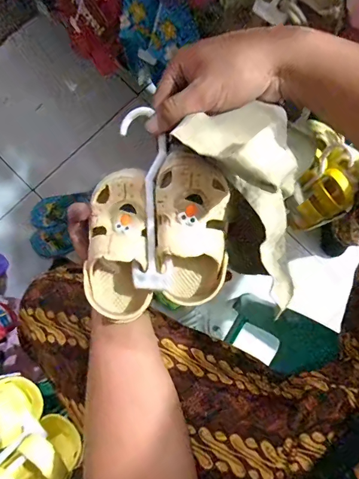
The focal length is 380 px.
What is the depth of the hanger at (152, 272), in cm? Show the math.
Edge pixels: (140, 106), (156, 290)
True size: about 16.4 cm
Size in pixels = sqrt((156 - 140)^2 + (290 - 106)^2) = 185 px
Distance = focal length * true size / size in pixels = 380 * 16.4 / 185 = 33.7 cm
